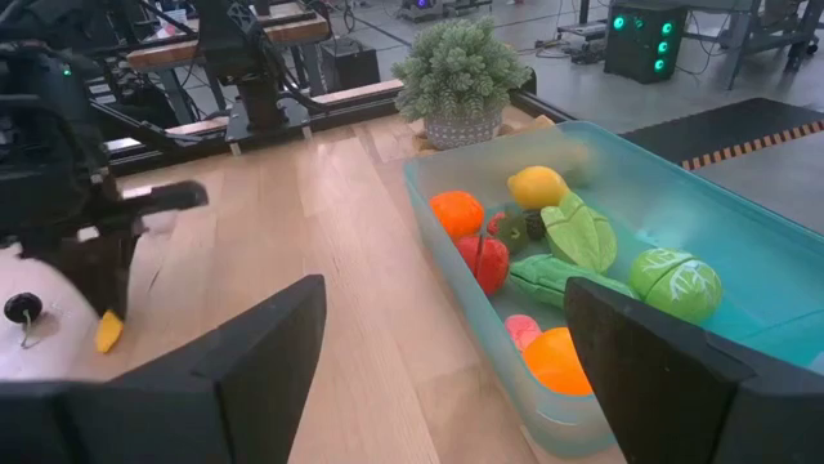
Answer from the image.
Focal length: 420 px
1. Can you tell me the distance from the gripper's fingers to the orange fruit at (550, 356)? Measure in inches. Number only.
5.2
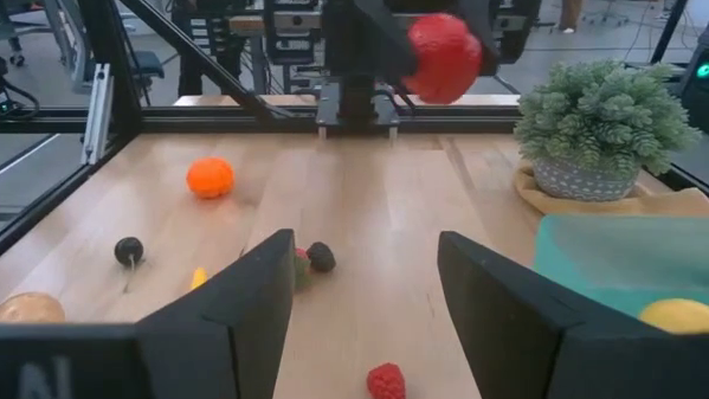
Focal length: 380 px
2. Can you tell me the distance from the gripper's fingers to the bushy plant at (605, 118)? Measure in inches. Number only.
13.3
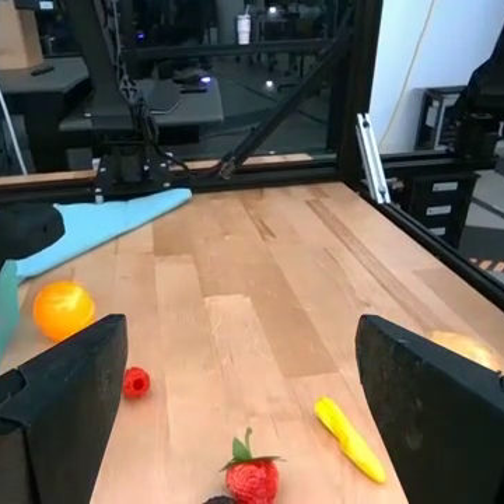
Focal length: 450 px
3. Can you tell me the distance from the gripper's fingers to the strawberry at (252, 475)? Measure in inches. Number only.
7.5
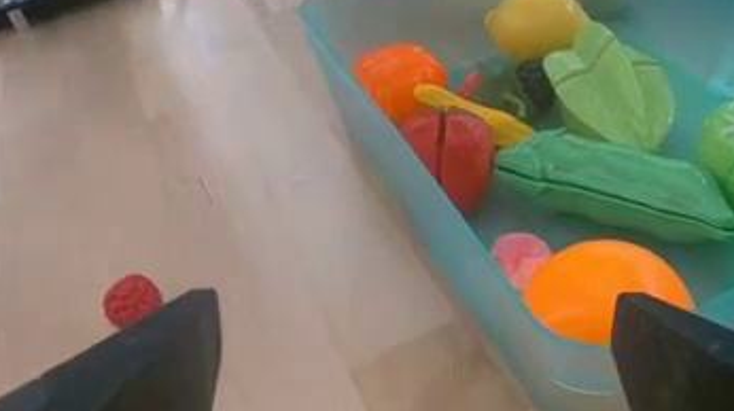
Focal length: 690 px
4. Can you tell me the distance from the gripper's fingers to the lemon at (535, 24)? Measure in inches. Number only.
11.2
